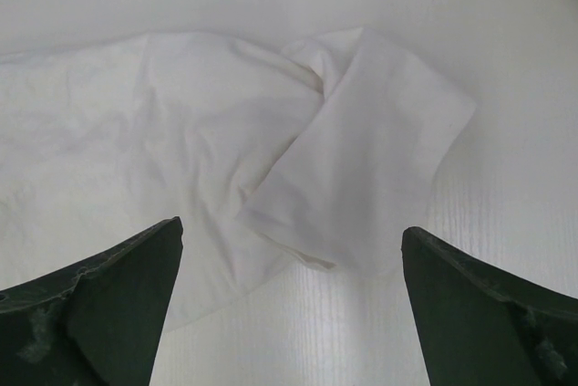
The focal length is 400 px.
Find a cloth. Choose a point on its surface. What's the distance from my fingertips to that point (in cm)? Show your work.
Where the fingertips would meet: at (289, 233), depth ≈ 14.9 cm
Cloth: at (81, 143), depth ≈ 31.8 cm
Ahead = object depth − fingertip depth = 31.8 − 14.9 = 16.9 cm
Right of the fingertips ≈ -17.2 cm
Down from the fingertips ≈ -5.3 cm
Total distance = √(ahead² + right² + down²) = √(16.9² + (-17.2)² + (-5.3)²) = 24.7 cm
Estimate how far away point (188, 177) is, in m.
0.302
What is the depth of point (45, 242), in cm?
31.8
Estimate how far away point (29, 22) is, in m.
0.334
